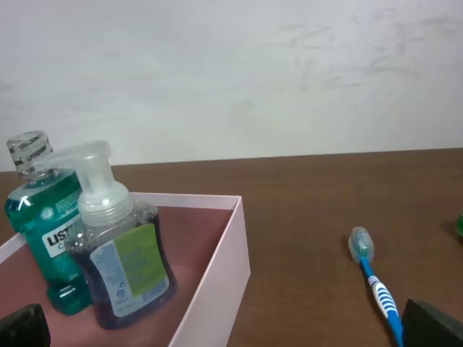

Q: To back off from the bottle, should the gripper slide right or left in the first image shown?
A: right
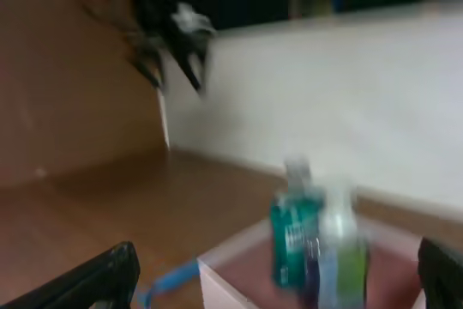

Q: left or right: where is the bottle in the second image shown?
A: right
